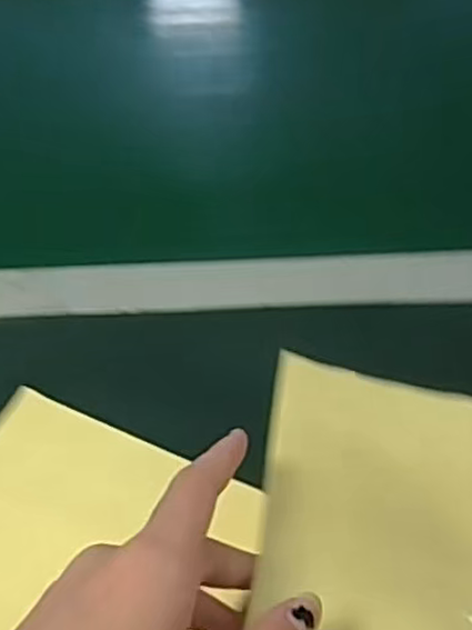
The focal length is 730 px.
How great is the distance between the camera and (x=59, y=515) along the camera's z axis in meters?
0.370

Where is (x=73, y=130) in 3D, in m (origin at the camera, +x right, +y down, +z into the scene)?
(-0.184, -0.210, 0.837)

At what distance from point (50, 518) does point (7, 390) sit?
0.275 feet

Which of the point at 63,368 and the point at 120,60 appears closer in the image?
the point at 63,368

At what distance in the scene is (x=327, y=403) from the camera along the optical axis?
0.350 meters

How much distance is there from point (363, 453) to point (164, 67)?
63.1 cm

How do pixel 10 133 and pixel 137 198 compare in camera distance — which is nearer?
pixel 10 133

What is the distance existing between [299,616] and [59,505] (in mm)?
183

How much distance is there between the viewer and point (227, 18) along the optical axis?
831mm

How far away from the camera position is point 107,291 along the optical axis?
46.5 cm

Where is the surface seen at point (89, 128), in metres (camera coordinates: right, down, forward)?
(-0.168, -0.215, 0.846)

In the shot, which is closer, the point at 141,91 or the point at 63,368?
the point at 63,368

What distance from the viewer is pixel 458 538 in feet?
1.032

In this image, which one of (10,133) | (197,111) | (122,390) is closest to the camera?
(122,390)

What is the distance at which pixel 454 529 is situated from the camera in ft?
1.038

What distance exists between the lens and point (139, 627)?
0.191 m

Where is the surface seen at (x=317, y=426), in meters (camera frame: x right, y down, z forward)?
(0.038, 0.052, 0.344)

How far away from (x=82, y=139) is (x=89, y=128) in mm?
15

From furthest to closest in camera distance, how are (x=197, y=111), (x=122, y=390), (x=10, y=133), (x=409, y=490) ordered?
1. (x=197, y=111)
2. (x=10, y=133)
3. (x=122, y=390)
4. (x=409, y=490)

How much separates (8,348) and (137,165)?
49.7cm

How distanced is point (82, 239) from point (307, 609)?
0.718 meters

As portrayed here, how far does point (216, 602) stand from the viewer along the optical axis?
273mm

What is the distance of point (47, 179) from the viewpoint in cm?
84.1
